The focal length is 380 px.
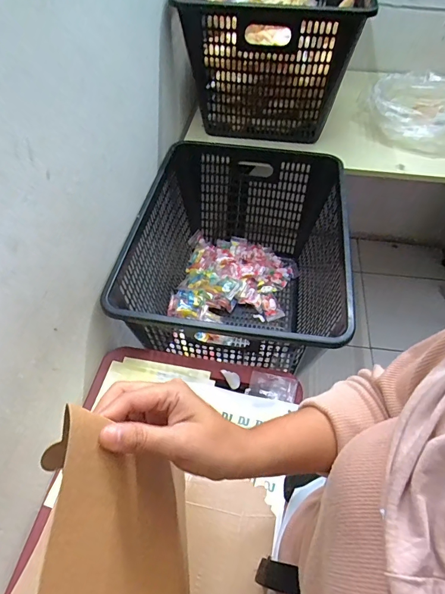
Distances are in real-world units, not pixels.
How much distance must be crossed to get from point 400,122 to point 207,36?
0.554 m

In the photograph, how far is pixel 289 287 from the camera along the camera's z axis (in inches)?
43.46

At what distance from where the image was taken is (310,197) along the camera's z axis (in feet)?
3.464

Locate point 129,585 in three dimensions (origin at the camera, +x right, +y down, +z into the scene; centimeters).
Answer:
(-5.9, 18.5, 24.5)

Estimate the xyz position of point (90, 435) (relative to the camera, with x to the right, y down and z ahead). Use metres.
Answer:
(-0.077, 0.081, 0.224)

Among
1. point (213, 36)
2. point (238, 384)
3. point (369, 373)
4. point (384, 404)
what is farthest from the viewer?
point (213, 36)

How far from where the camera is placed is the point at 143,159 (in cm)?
82.4

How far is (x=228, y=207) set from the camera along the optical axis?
112.1 centimetres

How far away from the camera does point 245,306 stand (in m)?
1.038

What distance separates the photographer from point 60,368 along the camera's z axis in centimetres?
55.9

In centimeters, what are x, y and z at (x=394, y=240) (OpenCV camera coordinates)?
(88.8, -29.4, 197.4)

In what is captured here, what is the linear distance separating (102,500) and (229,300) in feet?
2.660

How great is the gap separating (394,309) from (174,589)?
1960 millimetres

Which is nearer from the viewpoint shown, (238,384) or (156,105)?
(238,384)

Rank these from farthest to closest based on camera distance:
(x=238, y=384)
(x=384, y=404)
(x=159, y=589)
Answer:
(x=238, y=384), (x=384, y=404), (x=159, y=589)

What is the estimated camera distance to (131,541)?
0.251 m

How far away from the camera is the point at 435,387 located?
0.760ft

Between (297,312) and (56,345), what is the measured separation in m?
0.647

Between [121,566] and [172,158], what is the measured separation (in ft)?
3.016

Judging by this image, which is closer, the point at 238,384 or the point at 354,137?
the point at 238,384

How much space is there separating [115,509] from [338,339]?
17.18 inches

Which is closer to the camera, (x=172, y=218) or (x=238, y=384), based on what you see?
(x=238, y=384)

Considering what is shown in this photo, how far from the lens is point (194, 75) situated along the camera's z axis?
0.932 m
